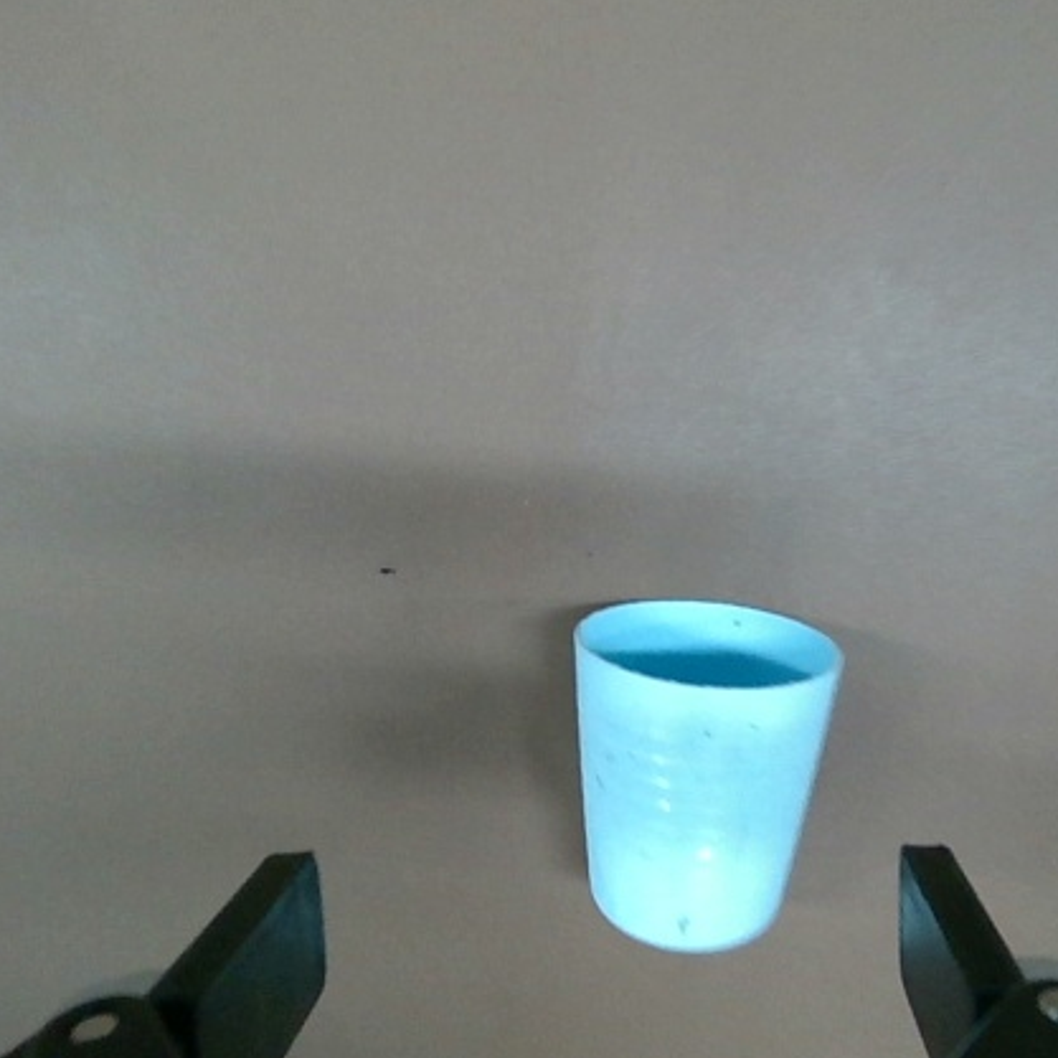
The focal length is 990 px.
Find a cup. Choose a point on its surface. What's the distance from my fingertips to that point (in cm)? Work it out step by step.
Where the fingertips would meet: pixel (611, 868), depth: about 16.4 cm
Cup: pixel (706, 698), depth: about 23.8 cm
Ahead = object depth - fingertip depth = 23.8 - 16.4 = 7.4 cm
Right of the fingertips: about 1.8 cm
Down from the fingertips: about -1.4 cm
Distance = sqrt(ahead^2 + right^2 + down^2) = sqrt(7.4^2 + 1.8^2 + (-1.4)^2) = 7.7 cm
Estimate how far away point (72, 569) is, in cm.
30.6
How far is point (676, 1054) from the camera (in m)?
0.316
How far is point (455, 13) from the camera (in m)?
0.293
